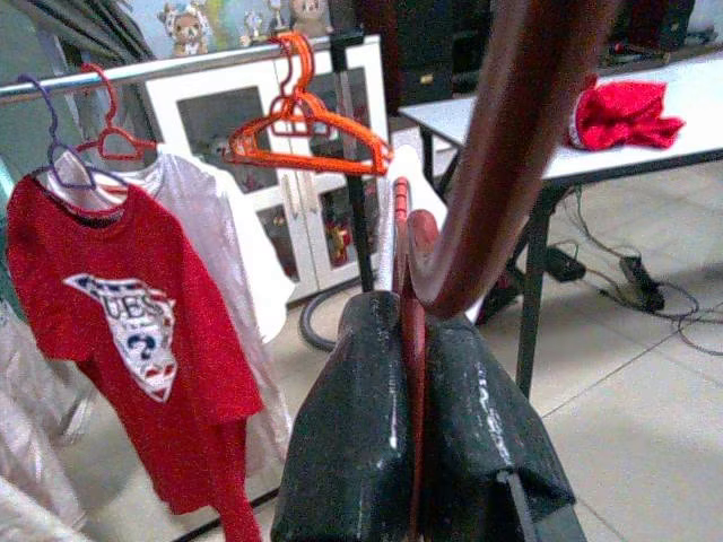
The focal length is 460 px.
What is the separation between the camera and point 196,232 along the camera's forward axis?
57.9cm

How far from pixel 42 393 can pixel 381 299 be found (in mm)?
960

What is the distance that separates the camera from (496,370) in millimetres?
68

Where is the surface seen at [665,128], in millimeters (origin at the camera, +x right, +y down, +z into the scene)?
(490, -233, 732)

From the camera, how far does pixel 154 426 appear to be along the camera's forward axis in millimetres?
734

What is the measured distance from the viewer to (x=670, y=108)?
863 millimetres

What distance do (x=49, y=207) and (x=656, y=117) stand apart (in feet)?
3.023

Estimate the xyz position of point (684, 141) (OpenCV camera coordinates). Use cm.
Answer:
(51.8, -21.0, 73.0)

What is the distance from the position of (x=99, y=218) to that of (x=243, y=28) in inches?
48.18

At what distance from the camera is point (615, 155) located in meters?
0.719

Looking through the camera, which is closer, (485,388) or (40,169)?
(485,388)

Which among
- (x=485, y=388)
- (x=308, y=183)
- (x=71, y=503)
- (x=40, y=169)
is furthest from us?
(x=308, y=183)

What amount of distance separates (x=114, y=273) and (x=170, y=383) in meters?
0.186

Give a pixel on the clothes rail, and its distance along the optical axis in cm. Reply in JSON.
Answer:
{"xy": [146, 70], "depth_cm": 60.9}

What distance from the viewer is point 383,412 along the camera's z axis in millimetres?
60

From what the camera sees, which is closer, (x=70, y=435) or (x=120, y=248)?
(x=120, y=248)

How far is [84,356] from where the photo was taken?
69.8cm

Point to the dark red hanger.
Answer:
(497, 169)

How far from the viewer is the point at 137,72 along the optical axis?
1.985 ft
